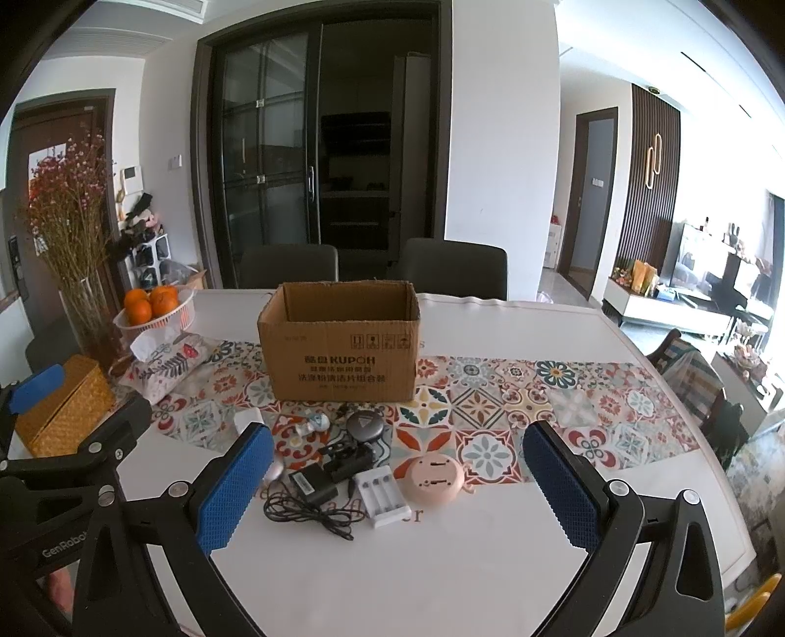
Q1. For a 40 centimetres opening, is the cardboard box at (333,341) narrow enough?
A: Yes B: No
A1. A

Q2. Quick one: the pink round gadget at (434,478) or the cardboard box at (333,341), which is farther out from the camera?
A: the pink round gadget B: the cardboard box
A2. B

